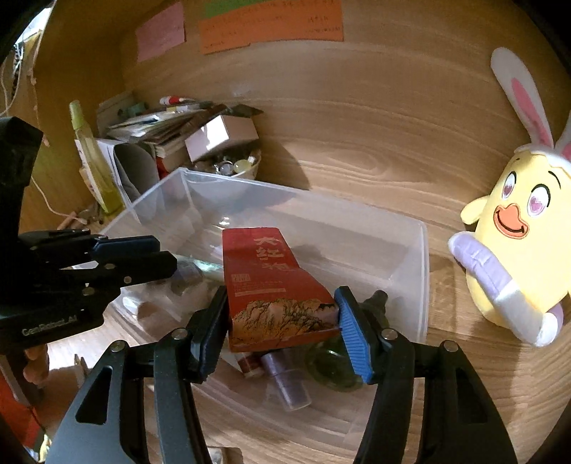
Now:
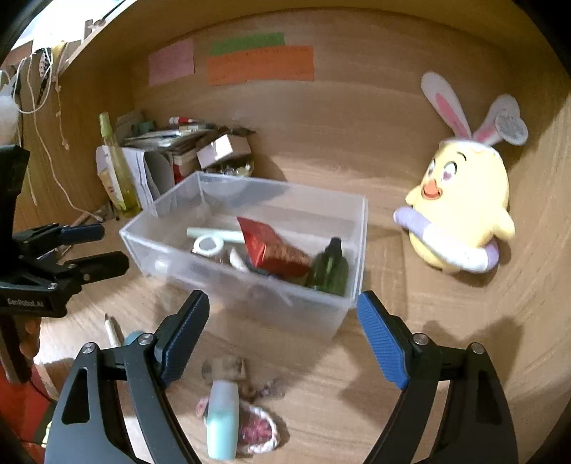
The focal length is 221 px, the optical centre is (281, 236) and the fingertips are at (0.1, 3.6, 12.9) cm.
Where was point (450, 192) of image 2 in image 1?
[539, 232]
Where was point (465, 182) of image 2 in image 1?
[558, 220]
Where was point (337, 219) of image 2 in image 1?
[378, 242]
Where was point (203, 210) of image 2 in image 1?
[192, 218]
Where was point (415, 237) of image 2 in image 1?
[479, 286]
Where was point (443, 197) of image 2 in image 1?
[528, 237]
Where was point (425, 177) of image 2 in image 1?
[498, 194]
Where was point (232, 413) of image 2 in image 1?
out of view
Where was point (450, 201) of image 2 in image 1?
[537, 245]
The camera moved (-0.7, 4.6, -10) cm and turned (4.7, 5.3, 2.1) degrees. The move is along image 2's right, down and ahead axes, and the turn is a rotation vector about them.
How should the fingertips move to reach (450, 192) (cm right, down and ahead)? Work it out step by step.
In image 1: (539, 232)
Lens distortion: too large to triangulate
Depth ≈ 19.2 cm
Right of the camera ≈ 19.1 cm
Down from the camera ≈ -5.0 cm
From the fingertips = (right, down, depth) - fingertips = (19.1, -5.0, 19.2) - (0.1, 3.6, 12.9) = (19.0, -8.6, 6.3) cm
Between the fingers? no
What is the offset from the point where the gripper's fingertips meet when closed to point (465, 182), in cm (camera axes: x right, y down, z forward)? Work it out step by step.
In image 1: (558, 220)
Lens distortion: too large to triangulate
Depth ≈ 17.5 cm
Right of the camera ≈ 20.4 cm
Down from the camera ≈ -6.0 cm
From the fingertips = (right, down, depth) - fingertips = (20.4, -6.0, 17.5) - (0.1, 3.6, 12.9) = (20.3, -9.6, 4.6) cm
Between the fingers? no
